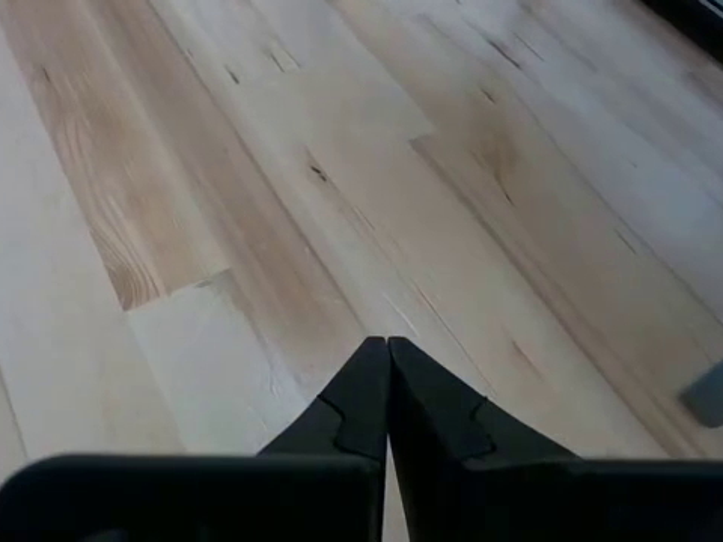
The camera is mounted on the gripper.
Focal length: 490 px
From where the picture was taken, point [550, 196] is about 25 centimetres away.
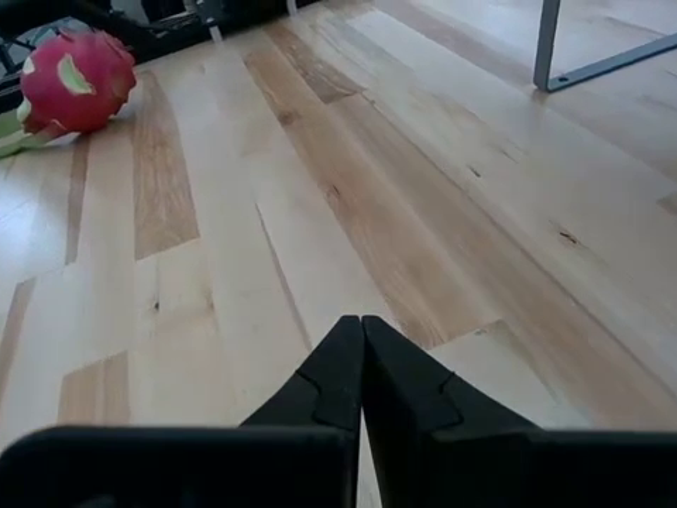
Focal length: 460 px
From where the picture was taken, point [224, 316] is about 25 centimetres away.
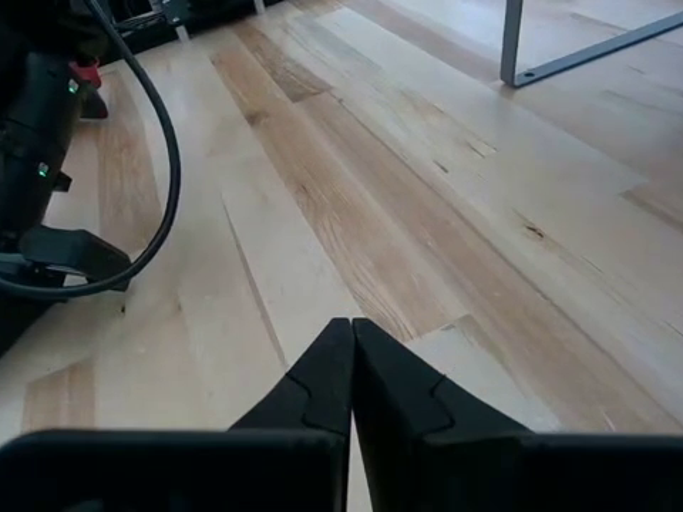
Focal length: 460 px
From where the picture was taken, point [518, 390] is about 19 centimetres away.
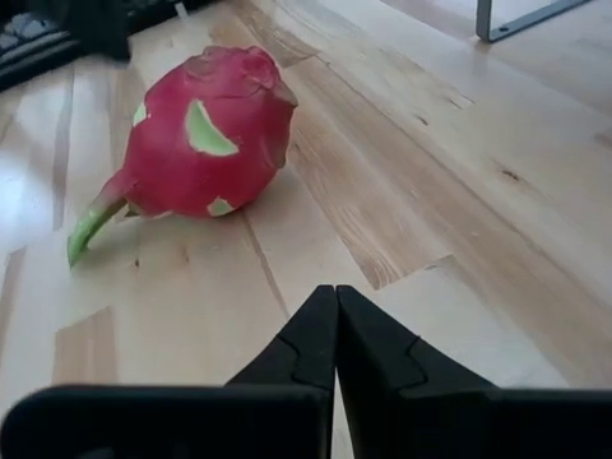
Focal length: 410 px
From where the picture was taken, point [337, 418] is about 17 centimetres away.
